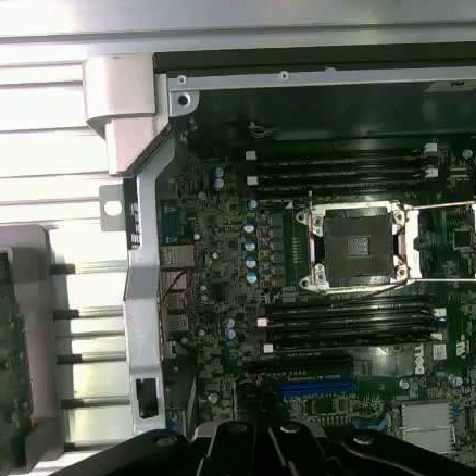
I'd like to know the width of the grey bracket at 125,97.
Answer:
4.1 cm
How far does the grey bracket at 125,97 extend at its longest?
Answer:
5.7 cm
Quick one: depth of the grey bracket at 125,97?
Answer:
20.6 cm
